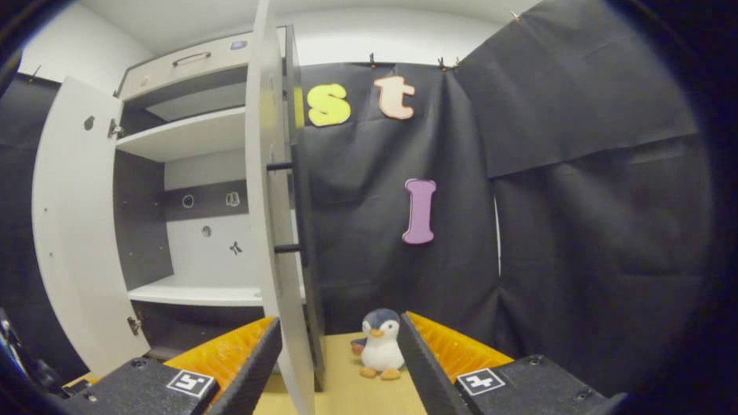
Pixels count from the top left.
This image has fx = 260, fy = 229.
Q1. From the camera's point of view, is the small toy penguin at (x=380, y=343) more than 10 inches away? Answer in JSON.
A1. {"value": true}

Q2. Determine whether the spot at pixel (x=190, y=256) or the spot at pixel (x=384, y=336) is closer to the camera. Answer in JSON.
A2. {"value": "spot at pixel (x=384, y=336)"}

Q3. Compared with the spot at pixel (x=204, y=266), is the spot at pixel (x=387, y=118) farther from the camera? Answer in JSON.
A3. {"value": true}

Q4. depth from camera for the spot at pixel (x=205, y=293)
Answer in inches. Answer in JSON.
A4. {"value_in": 18.7}

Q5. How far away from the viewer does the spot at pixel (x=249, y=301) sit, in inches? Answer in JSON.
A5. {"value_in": 17.4}

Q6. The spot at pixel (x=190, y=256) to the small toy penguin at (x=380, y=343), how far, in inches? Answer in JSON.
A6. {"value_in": 26.6}

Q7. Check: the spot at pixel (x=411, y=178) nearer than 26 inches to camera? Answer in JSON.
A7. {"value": false}

